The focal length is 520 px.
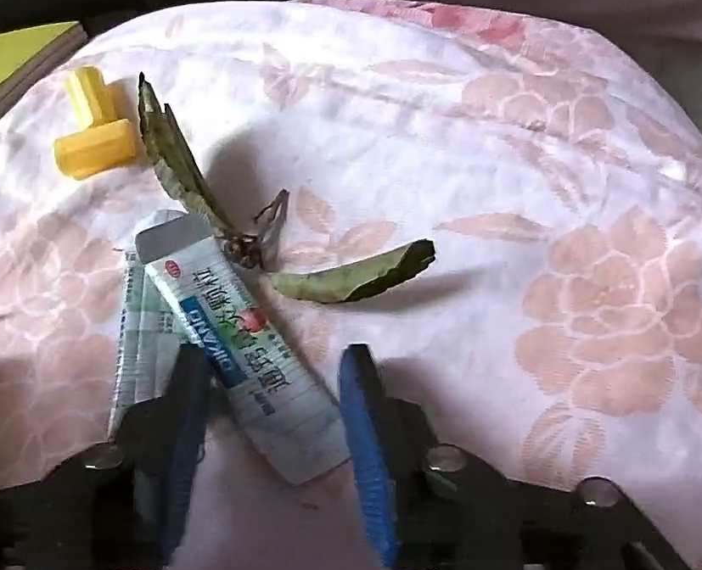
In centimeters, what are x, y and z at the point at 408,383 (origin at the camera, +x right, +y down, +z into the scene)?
(1.4, 2.4, 12.6)

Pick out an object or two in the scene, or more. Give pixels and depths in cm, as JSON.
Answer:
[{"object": "toothpaste tube", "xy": [242, 344], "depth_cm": 12.7}]

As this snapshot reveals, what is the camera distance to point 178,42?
7.61 inches

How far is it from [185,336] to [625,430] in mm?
111

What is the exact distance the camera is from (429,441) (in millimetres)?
89

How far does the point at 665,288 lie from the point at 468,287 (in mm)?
59

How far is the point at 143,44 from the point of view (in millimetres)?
200

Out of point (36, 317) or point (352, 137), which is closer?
point (36, 317)

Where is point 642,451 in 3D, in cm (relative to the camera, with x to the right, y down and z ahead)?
(6.9, 4.0, 10.4)

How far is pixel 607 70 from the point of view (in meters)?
0.195

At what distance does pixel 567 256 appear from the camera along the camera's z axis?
139mm

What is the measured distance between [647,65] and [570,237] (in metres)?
0.955

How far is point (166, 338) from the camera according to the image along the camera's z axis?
0.418ft

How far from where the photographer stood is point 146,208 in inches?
6.30

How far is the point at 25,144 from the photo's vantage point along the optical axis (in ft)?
0.583

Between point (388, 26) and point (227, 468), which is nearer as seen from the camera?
point (227, 468)

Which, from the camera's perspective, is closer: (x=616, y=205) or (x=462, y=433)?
(x=462, y=433)

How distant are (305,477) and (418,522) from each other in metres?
0.045
